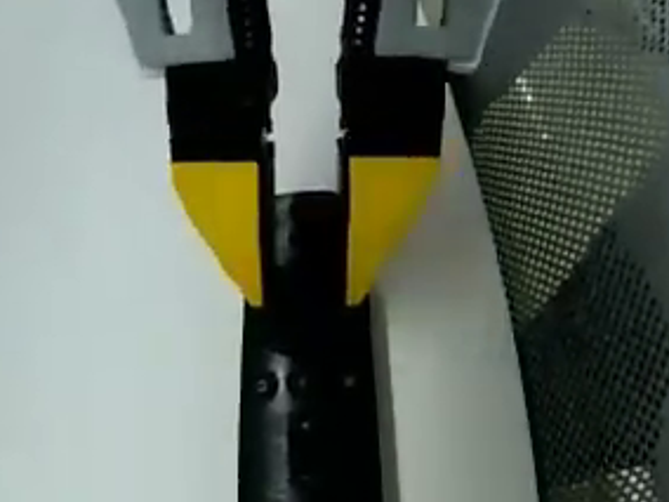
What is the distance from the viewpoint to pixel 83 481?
134 millimetres

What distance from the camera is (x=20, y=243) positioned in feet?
0.599

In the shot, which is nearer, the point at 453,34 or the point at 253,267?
the point at 453,34

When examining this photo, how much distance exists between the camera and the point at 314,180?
7.81 inches

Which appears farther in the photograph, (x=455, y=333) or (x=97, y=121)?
(x=97, y=121)

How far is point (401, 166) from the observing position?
0.404 feet

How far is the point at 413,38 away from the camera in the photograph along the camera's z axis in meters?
0.106

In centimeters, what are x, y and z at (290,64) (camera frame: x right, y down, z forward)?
(-2.1, -9.5, 24.0)

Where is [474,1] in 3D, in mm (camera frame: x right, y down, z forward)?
(33, -58, 102)

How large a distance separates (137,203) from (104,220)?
15 mm

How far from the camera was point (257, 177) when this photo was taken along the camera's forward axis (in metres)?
0.121

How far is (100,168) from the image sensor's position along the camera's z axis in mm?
203

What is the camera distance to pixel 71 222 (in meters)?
0.188

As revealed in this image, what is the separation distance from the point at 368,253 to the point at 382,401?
5.0 cm

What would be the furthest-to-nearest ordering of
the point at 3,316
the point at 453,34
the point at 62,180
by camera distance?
the point at 62,180 > the point at 3,316 > the point at 453,34

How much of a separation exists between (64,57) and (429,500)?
0.296 metres

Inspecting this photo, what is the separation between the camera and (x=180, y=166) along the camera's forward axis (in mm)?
118

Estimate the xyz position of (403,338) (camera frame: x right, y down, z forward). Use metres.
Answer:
(0.023, 0.029, 0.165)

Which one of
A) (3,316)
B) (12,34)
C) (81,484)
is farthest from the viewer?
(12,34)

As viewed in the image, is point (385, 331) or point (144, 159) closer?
point (385, 331)

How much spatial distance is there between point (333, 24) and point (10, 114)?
18.8 centimetres

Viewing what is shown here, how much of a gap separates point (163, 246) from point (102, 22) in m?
0.192

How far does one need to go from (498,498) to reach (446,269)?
3.24 inches
